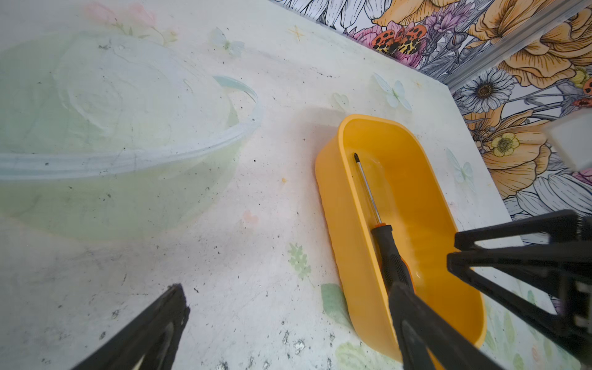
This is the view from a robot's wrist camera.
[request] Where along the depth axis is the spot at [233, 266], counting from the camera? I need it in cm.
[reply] 18.2
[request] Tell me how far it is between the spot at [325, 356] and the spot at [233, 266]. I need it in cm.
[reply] 11.7
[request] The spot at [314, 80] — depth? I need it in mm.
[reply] 328
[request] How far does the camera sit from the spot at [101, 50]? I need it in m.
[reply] 0.194
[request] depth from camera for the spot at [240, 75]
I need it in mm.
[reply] 262
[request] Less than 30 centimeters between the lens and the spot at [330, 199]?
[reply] Yes
